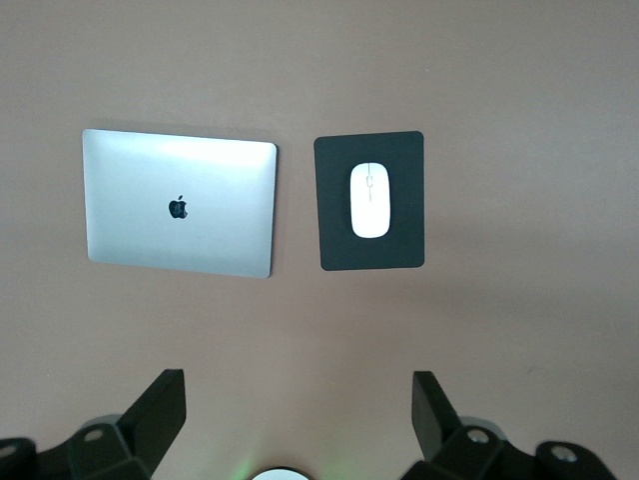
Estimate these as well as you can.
Based on this photo, what's the distance between the spot at pixel x=106, y=91 and the mouse seen at x=370, y=199? Give it in mm. Leave out the unit.
=> 438
What's the as-the-crow-flies distance from the spot at pixel x=298, y=370 to the spot at pixel x=249, y=163? Give it in mm. Leave out the unit.
=> 354
camera to the spot at pixel x=497, y=44 distance pls
Give it in mm. Leave out the unit.
=> 548
The mouse seen at x=370, y=199 is how far from the camera? Give it in mm. Leave out the unit.
=> 575
Judging from the image, how far is the spot at pixel x=497, y=44 from the spot at pixel x=45, y=283? Give it in mm. Leave out the unit.
=> 814
the spot at pixel x=469, y=407 further than 330 mm from cam
Return a boolean.
=> True
